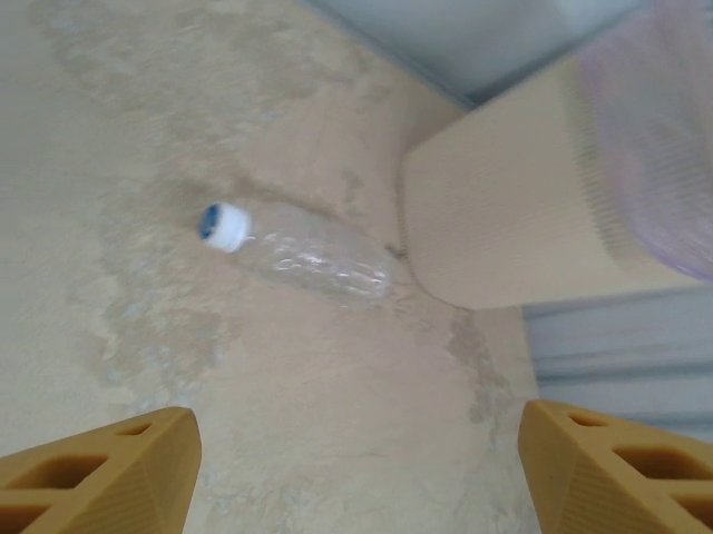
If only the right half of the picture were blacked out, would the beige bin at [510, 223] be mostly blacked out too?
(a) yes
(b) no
a
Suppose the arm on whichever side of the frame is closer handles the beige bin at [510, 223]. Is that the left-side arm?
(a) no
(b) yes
a
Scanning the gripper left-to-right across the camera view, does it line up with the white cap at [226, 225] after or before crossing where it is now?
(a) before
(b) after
a
